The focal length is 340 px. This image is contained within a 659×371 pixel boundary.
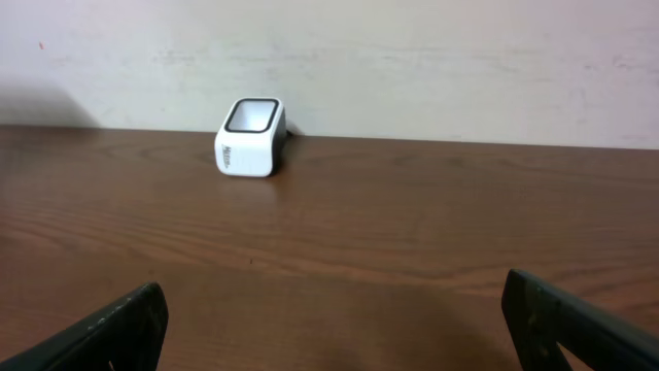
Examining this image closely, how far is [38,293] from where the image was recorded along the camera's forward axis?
12.54 inches

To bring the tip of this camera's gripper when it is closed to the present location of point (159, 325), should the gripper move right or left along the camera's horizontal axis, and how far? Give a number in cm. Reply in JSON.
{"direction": "left", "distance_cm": 4.6}

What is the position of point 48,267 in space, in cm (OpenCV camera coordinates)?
(-29.3, 8.8, 34.9)

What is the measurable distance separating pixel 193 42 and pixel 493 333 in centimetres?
60.9

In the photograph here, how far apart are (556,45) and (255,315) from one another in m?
0.55

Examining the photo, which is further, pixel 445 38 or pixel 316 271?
pixel 445 38

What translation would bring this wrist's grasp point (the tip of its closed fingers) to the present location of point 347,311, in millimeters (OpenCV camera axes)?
(18, 76, 195)

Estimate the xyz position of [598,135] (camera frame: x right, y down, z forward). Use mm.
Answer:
(443, -79, 538)

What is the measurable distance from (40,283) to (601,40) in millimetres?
756

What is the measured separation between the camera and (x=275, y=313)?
290 millimetres

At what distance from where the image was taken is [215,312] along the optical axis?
0.959ft

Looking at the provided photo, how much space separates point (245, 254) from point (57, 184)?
0.36 m

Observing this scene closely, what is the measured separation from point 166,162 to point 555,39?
631mm

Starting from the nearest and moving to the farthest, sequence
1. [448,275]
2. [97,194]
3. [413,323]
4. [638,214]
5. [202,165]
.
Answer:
[413,323] < [448,275] < [638,214] < [97,194] < [202,165]

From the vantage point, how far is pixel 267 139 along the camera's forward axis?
1.553 feet

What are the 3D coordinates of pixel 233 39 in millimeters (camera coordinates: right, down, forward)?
(-159, -246, 567)

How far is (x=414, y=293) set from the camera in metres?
0.30

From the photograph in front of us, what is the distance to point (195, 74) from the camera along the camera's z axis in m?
0.61

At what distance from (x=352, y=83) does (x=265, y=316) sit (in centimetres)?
41.2

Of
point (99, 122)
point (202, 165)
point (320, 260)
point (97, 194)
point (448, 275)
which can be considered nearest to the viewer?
point (448, 275)

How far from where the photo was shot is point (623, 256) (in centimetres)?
33.4

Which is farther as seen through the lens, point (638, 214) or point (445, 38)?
point (445, 38)

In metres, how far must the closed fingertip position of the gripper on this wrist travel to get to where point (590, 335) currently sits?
0.06

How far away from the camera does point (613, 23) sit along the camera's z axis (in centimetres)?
46.0

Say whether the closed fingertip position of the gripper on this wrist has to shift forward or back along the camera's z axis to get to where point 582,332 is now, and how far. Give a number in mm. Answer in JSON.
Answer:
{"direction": "back", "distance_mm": 28}

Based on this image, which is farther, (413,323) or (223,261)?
(223,261)

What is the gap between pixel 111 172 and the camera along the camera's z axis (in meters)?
0.53
